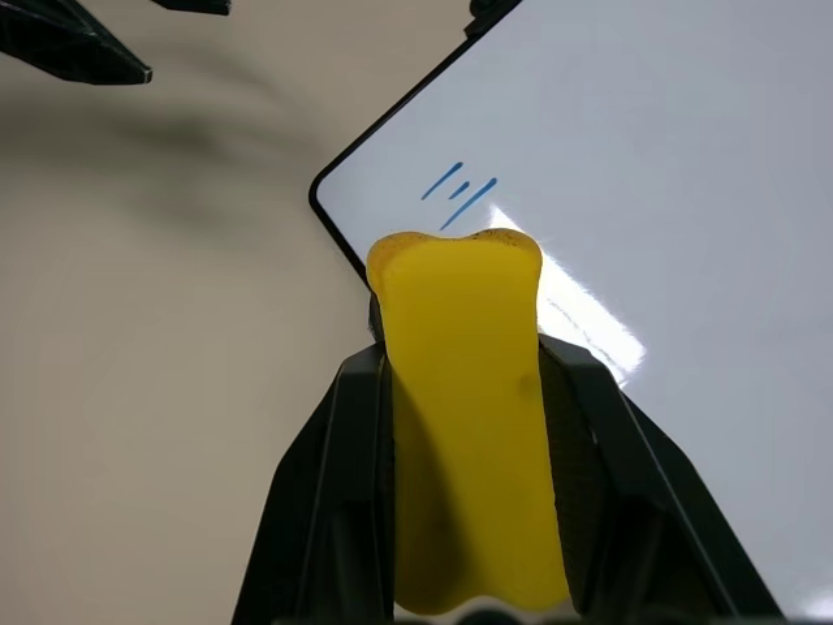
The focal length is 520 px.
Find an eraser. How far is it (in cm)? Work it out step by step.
Location: (465, 417)
Endpoints: (452, 238), (482, 595)
Apparent size = √((482 − 452)² + (595 − 238)²) = 358 px
Real size ≈ 5.9 cm
Depth = focal length × real size / apparent size = 520 × 5.9 / 358 = 8.6 cm
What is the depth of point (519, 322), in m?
0.090
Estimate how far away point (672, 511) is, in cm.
6.1
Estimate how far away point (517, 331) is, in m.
0.090
